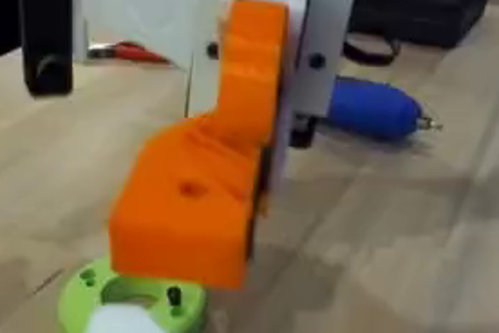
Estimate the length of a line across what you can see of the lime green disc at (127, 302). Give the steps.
Physical span ~ 8.7 cm
Opposite edges: (58, 306), (204, 299)
Span in pixels = sqrt((204 - 58)**2 + (306 - 299)**2) = 146 px
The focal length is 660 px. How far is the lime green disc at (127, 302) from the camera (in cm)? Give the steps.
Depth = focal length * physical span / span in pixels = 660 * 8.7 / 146 = 39.3 cm
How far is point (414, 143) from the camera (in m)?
0.591
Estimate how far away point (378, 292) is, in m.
0.432
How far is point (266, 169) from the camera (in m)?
0.256
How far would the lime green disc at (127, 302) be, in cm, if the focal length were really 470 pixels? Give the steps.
Depth = focal length * physical span / span in pixels = 470 * 8.7 / 146 = 28.0 cm
